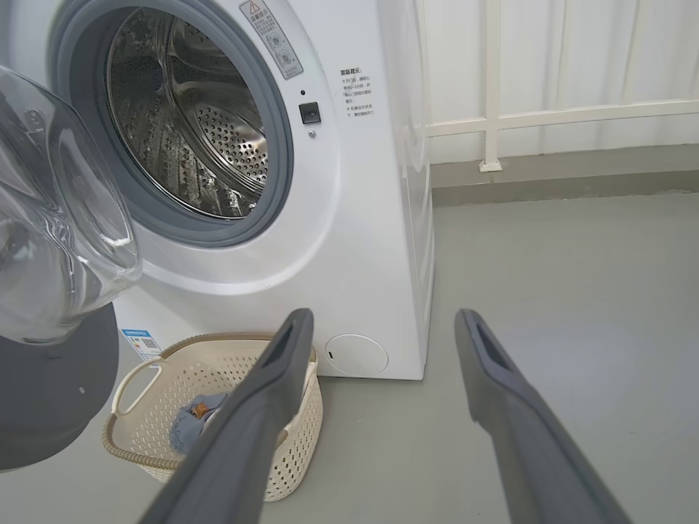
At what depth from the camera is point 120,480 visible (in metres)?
0.582

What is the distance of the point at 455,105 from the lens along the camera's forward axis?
109.3cm

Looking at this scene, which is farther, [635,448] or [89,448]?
[89,448]

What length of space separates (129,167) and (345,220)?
35.5 cm

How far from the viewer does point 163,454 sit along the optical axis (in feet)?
1.858

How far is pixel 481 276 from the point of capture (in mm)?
824

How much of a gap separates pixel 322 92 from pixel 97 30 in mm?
290

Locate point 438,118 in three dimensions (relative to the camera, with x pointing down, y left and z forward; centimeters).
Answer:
(-45.3, -28.2, 112.5)

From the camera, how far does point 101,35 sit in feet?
1.466

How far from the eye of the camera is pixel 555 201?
1.060 m

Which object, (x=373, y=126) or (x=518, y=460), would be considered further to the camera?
(x=373, y=126)

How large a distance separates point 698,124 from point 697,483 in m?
1.117

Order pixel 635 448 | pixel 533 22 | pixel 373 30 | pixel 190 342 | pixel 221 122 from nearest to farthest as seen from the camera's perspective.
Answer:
pixel 373 30 → pixel 635 448 → pixel 190 342 → pixel 221 122 → pixel 533 22

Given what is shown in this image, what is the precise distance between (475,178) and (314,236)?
794 mm

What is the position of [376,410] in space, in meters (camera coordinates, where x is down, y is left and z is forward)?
(0.243, -0.045, 0.590)

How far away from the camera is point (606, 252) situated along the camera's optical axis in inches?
31.76

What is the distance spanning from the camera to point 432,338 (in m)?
0.692

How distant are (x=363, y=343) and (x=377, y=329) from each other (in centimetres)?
4.1

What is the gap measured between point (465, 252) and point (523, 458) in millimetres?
909

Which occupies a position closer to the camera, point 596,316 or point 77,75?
point 77,75

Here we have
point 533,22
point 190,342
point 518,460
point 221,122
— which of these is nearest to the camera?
point 518,460

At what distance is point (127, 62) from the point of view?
1.796ft

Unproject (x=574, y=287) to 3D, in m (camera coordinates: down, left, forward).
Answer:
(0.055, -0.473, 0.731)
